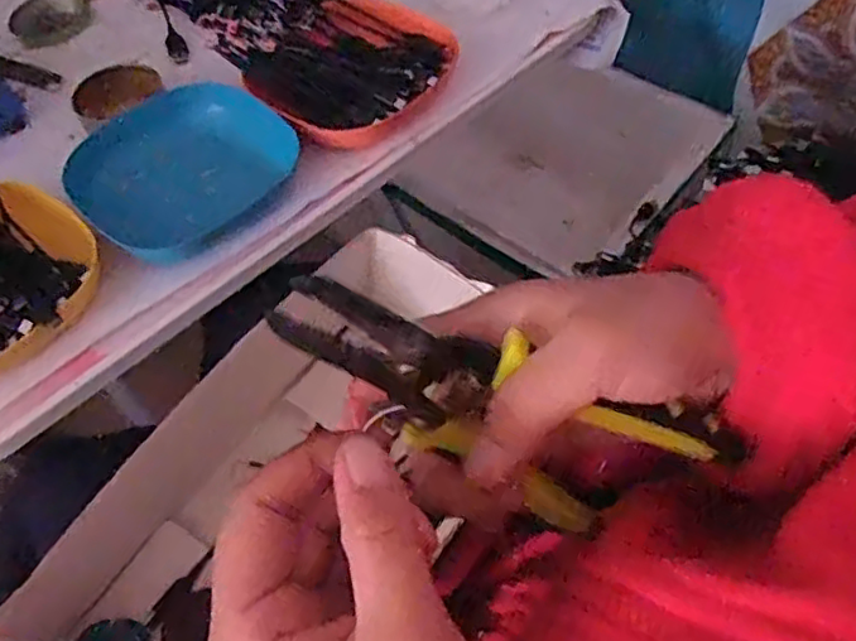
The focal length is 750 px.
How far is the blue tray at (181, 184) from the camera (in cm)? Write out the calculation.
Edge pixels: (95, 229), (271, 109)
Actual span ≈ 14.3 cm
Apparent span = √((271 − 95)² + (229 − 109)²) = 213 px
Depth = focal length × actual span / apparent span = 750 × 14.3 / 213 = 50.4 cm
